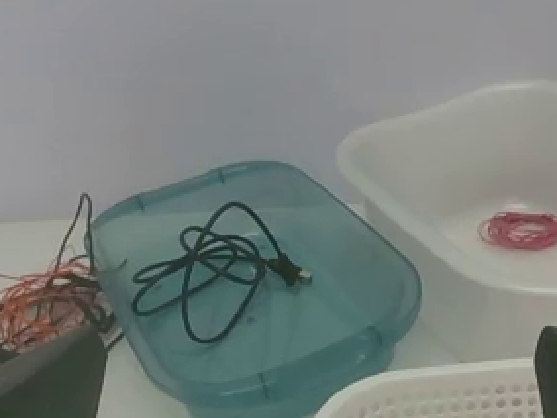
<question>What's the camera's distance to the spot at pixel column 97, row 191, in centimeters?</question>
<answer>~101.6 cm.</answer>
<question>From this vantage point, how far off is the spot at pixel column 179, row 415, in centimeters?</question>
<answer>~68.3 cm.</answer>
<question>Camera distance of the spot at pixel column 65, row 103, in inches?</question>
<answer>~37.5 in.</answer>
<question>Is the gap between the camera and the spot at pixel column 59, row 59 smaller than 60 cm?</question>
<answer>No.</answer>
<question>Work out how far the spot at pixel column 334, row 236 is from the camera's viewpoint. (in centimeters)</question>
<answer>~81.3 cm.</answer>
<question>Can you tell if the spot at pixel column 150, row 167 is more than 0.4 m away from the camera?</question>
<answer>Yes.</answer>
